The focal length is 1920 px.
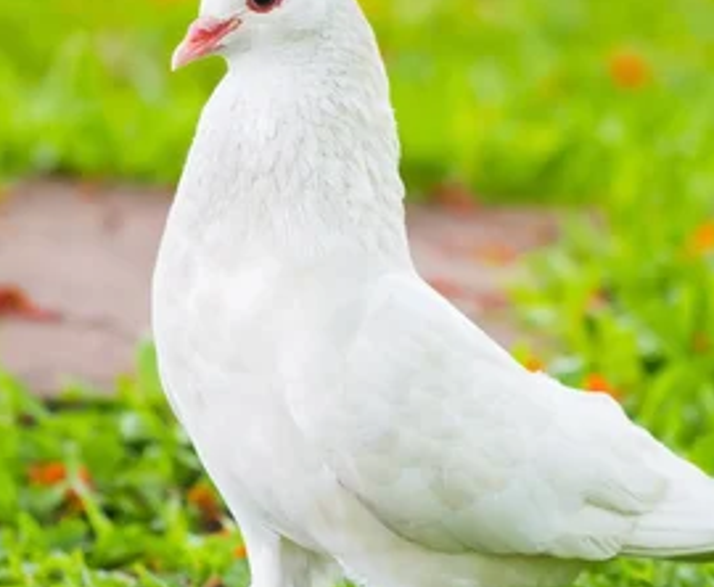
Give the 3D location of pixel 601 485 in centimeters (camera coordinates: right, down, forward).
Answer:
(37, 29, 288)

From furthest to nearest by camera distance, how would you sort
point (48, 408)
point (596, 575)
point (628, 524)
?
point (48, 408) > point (596, 575) > point (628, 524)

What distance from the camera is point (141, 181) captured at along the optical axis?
5.61 metres

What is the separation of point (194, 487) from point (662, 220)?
1.89 meters

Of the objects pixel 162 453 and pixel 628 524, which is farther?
pixel 162 453

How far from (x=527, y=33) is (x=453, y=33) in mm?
283

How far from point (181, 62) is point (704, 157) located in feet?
11.1

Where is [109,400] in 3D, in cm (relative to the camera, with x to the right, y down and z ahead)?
(-57, 25, 442)

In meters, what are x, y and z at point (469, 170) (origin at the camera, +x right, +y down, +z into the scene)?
(0.34, -0.37, 5.77)

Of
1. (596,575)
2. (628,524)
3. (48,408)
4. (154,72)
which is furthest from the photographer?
(154,72)

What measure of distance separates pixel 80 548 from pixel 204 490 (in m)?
0.44

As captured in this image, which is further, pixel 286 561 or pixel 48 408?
pixel 48 408

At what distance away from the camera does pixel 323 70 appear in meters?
2.93

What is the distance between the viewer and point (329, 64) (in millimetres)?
2932

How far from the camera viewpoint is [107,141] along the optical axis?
18.6 feet

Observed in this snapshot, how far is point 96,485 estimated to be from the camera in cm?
408

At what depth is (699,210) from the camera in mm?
5533

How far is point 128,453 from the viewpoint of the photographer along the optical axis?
13.9 feet

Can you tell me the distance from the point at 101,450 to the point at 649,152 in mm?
2445

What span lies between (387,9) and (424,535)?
187 inches

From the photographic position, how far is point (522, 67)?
6.81 metres

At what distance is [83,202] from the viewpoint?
5.44 meters

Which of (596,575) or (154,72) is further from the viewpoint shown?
(154,72)
